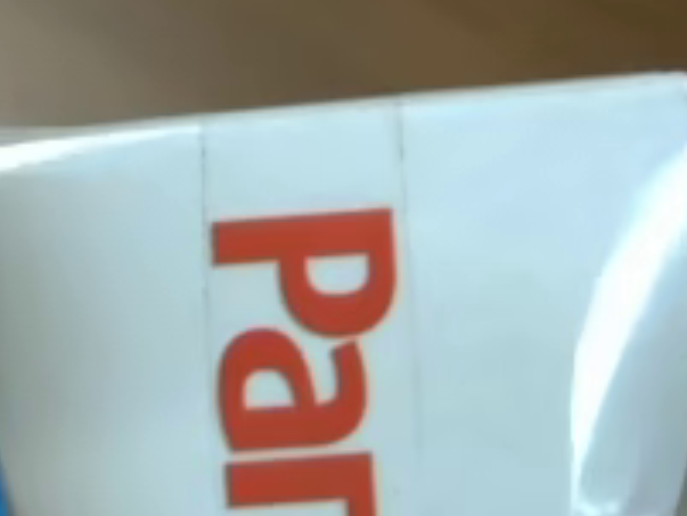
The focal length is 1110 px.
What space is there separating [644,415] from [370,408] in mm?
16

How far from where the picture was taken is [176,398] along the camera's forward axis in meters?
0.066

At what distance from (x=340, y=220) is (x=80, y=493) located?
0.89 inches

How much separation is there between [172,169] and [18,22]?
0.415 meters

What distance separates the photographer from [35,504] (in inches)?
2.69

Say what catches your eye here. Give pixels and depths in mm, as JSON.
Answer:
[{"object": "white box", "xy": [346, 381], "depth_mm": 65}]

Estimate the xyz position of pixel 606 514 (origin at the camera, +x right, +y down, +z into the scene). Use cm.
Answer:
(1.6, 1.5, 6.6)

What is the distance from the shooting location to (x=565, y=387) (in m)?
0.065

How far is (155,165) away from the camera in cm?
6.5

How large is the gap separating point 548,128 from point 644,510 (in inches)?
0.92

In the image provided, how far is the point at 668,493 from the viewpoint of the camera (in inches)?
2.59

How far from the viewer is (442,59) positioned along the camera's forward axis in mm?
458

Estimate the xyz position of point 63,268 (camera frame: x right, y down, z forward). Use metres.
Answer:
(-0.016, 0.001, 0.066)

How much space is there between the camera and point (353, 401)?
65mm

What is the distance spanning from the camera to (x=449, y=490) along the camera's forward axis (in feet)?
0.215
